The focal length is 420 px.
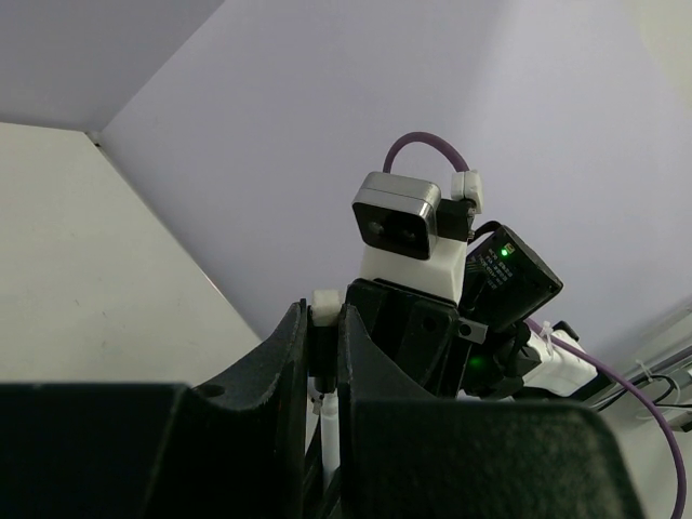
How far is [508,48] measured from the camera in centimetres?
72.6

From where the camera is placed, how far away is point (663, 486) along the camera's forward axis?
35.43 inches

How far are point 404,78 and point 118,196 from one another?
55.4 centimetres

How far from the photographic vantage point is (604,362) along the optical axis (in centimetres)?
82.3

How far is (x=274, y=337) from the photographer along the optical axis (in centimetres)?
10.9

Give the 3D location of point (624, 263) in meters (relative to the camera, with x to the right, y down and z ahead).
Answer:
(0.521, 0.002, 0.780)

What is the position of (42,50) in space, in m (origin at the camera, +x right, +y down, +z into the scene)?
(-0.417, -0.293, 0.578)

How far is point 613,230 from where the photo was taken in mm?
770

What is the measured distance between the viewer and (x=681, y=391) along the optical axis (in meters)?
0.741

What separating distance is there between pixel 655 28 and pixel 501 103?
264 mm

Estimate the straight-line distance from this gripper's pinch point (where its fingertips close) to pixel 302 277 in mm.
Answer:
712

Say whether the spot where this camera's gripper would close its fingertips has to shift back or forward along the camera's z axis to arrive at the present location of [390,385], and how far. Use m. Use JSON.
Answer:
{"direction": "back", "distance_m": 0.069}

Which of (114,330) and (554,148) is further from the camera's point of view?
(554,148)

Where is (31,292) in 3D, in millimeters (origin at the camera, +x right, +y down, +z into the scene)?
(-361, 35, 484)

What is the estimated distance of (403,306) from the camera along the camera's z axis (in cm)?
22.4

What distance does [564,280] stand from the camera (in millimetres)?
799

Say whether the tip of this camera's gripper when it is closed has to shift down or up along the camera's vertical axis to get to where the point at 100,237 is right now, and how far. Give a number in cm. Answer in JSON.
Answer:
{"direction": "up", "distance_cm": 5.6}

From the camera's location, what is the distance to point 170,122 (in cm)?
82.3

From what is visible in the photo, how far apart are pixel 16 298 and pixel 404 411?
1.860 ft

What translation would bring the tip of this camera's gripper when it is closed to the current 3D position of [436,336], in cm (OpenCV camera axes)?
(5.1, 1.9, 5.7)

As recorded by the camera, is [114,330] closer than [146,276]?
Yes

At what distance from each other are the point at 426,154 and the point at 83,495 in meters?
0.796

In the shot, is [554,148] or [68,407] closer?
[68,407]

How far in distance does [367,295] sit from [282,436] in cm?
14.5

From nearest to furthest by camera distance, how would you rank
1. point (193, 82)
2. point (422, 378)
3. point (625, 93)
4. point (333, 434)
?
point (333, 434) → point (422, 378) → point (625, 93) → point (193, 82)

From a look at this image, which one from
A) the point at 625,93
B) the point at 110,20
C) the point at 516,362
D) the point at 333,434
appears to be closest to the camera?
the point at 333,434

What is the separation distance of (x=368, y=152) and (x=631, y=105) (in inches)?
18.19
